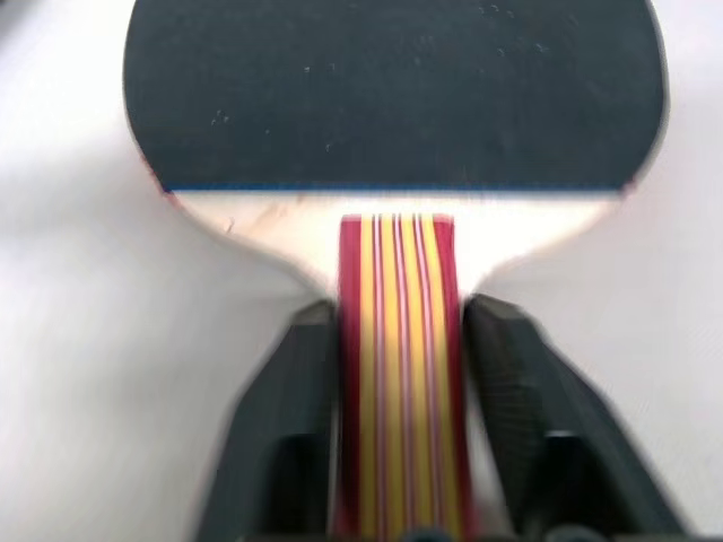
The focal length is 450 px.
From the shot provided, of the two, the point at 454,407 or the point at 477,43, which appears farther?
the point at 477,43

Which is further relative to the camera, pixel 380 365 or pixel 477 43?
pixel 477 43

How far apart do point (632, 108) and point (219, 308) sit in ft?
0.399

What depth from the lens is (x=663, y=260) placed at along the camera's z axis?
11.1 cm

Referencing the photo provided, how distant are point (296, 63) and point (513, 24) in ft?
0.208

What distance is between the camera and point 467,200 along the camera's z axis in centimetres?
10.3

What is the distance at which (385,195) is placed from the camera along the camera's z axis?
0.337ft

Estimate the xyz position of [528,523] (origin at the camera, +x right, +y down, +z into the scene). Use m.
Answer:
(0.026, 0.038, 0.066)

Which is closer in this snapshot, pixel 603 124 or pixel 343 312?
pixel 343 312

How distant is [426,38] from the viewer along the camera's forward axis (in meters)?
0.115

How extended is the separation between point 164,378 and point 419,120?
8.6 cm

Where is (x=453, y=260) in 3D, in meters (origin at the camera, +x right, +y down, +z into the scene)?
(0.020, -0.002, 0.094)

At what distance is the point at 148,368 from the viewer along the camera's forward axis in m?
0.101

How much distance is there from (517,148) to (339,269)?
0.179 ft

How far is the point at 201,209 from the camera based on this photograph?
0.104 m

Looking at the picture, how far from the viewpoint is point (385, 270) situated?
0.091 meters

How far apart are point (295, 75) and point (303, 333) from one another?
70 millimetres

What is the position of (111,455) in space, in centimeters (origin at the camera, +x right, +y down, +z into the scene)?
(-5.3, 4.0, 9.5)

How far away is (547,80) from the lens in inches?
4.78

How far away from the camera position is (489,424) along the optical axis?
0.075 meters
